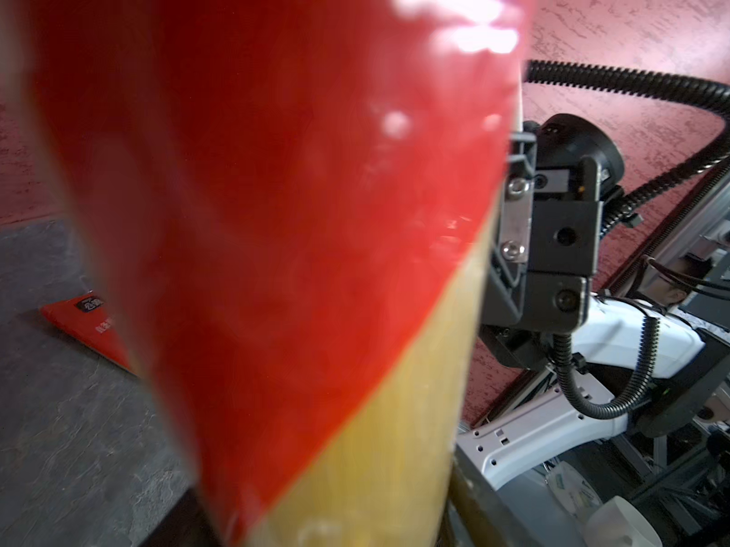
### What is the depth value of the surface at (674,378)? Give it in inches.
13.5 in.

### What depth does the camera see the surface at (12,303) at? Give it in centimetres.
37.9 cm.

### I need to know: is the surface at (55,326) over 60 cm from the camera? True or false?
False.

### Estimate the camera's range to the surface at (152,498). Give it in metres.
0.314 m.

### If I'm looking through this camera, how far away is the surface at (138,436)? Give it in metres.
0.351 m.

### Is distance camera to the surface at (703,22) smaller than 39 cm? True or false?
False.

